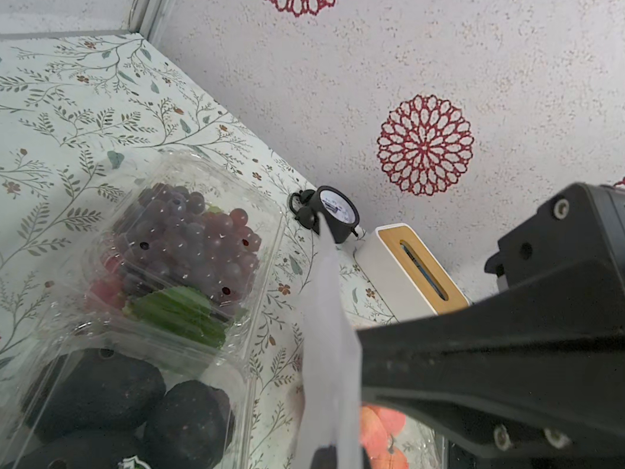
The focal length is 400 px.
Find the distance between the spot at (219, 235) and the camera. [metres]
The spot at (219, 235) sits about 0.383 metres away.
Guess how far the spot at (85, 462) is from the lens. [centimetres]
I'd estimate 22.2 centimetres.
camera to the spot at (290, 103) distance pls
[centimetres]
74.3 centimetres, roughly.
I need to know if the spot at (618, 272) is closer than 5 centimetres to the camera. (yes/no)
No.
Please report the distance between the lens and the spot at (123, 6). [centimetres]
It's roughly 70.6 centimetres from the lens.
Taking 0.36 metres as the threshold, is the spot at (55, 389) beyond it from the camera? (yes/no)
No.
